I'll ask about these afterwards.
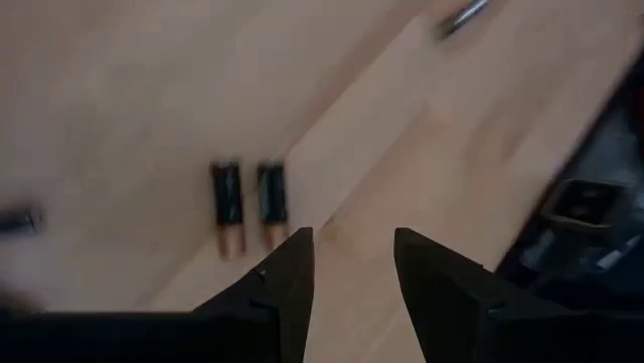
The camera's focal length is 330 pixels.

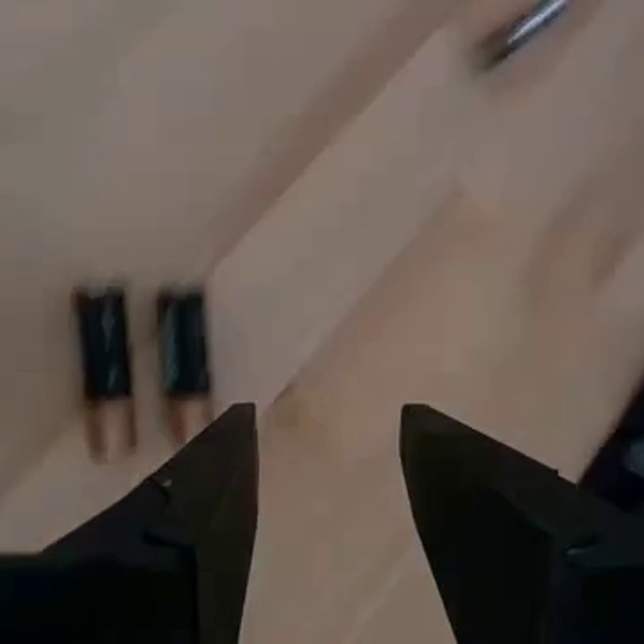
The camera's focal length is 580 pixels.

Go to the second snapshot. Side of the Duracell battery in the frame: left.
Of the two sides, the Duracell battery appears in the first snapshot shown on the left.
